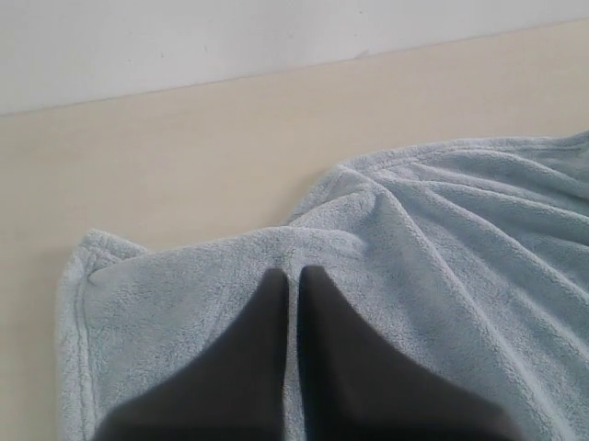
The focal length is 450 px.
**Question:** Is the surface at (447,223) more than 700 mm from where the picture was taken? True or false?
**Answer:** False.

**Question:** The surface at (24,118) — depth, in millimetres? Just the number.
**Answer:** 530

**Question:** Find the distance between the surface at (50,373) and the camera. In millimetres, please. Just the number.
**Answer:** 316

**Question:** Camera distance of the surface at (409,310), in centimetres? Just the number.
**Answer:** 35.2

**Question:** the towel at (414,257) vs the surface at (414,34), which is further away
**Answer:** surface at (414,34)

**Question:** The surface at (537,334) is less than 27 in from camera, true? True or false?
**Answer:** True.

